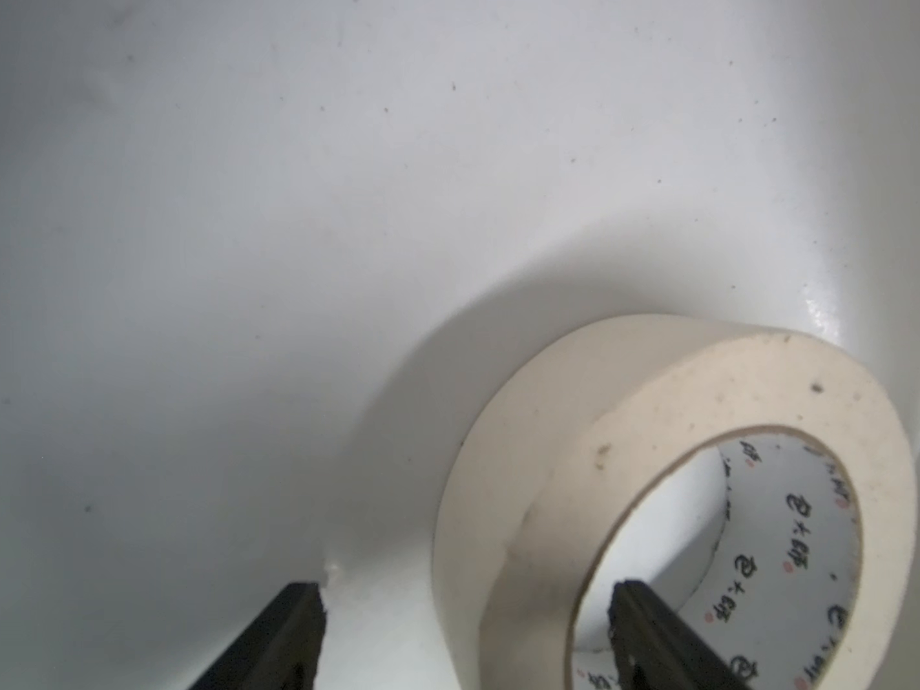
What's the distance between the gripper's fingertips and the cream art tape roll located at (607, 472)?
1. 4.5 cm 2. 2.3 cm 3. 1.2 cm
1.
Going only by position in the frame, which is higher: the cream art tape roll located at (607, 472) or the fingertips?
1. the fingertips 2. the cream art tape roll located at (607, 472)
2.
